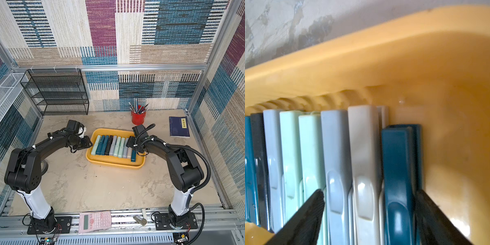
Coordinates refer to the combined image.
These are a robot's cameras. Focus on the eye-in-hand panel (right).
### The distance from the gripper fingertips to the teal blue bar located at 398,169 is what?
roughly 2.9 cm

